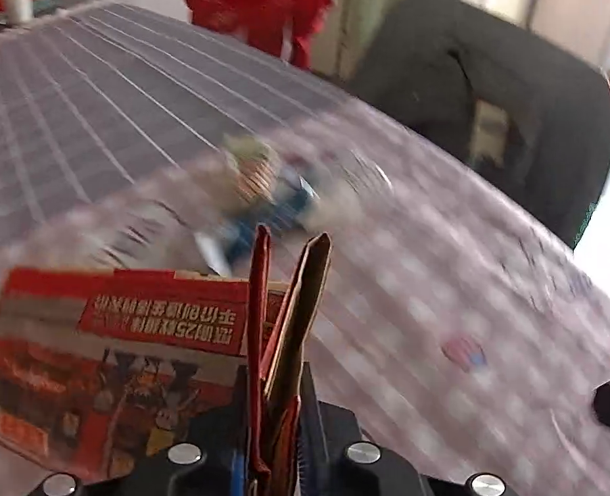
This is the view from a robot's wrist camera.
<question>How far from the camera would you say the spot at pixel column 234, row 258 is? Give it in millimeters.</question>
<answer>215 mm</answer>
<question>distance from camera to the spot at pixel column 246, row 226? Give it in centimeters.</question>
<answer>22 cm</answer>
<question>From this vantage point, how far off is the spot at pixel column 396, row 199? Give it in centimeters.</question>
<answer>27 cm</answer>
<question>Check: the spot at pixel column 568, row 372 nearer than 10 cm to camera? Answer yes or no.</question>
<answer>No</answer>
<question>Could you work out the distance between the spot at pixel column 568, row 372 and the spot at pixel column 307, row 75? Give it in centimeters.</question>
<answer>36 cm</answer>
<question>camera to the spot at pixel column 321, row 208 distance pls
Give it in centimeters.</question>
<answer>26 cm</answer>
